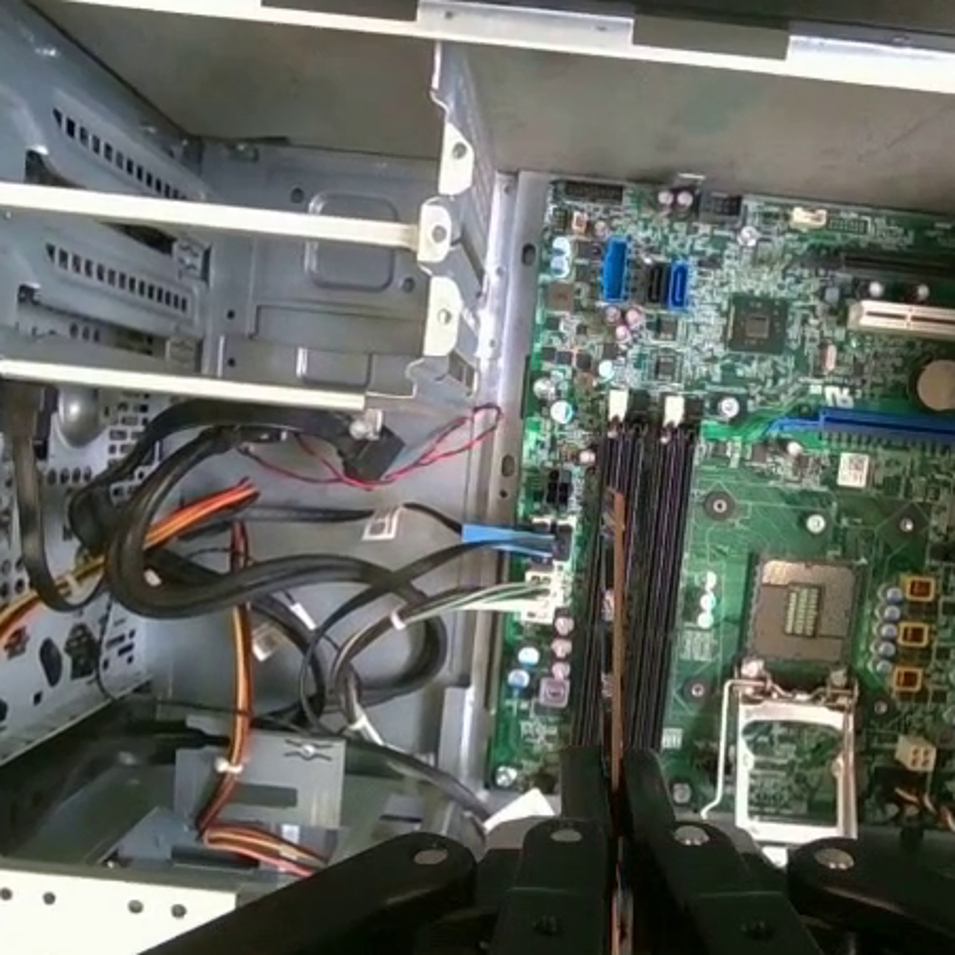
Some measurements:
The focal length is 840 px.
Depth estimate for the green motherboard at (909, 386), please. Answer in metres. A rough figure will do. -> The camera is 0.33 m from the green motherboard at (909, 386).
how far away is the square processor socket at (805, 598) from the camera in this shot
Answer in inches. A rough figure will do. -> 13 in from the camera.
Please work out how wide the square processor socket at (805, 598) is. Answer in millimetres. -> Just about 39 mm.
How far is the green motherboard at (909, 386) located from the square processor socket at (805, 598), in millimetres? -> It comes to 92 mm.
